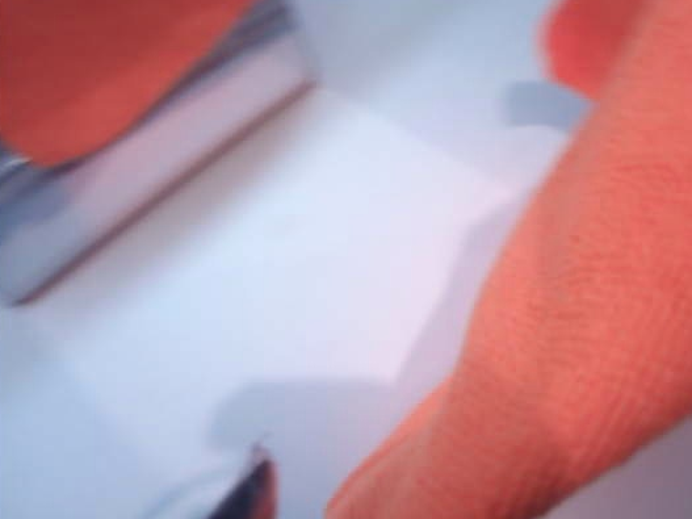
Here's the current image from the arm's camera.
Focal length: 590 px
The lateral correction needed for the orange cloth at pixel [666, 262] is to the right.
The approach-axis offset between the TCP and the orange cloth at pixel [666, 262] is 2.3 centimeters.
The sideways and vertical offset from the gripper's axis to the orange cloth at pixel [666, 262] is 5.0 centimeters right and 2.8 centimeters up.
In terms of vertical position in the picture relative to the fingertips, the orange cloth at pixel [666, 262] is further up.
